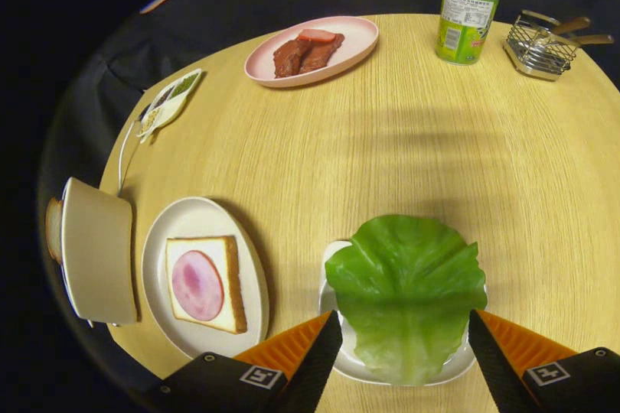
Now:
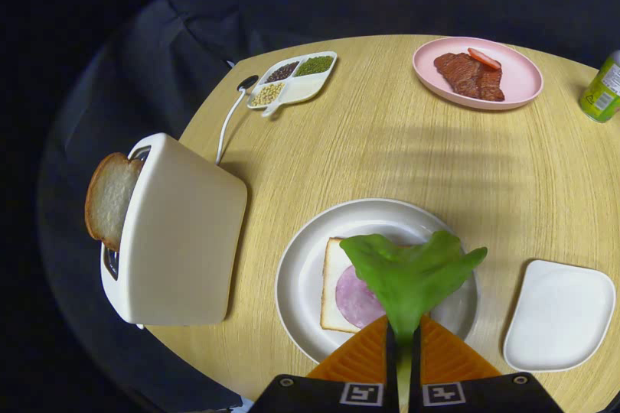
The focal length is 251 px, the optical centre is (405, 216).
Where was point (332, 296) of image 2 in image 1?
[173, 290]
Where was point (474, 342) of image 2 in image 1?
hidden
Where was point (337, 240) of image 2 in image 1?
[171, 240]
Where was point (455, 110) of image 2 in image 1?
[278, 94]
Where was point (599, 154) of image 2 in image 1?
[455, 99]
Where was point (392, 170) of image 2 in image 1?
[213, 168]
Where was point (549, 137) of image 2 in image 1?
[378, 94]
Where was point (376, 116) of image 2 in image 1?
[213, 120]
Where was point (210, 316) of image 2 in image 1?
[126, 318]
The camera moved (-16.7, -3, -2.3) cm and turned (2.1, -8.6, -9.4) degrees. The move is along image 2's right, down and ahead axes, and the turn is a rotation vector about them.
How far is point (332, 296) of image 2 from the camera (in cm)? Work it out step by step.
In image 1: (173, 290)
Lens distortion: too large to triangulate
Estimated depth ≈ 22.9 cm
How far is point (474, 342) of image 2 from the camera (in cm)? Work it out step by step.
In image 1: hidden, so can't triangulate
Estimated depth ≈ 22.4 cm
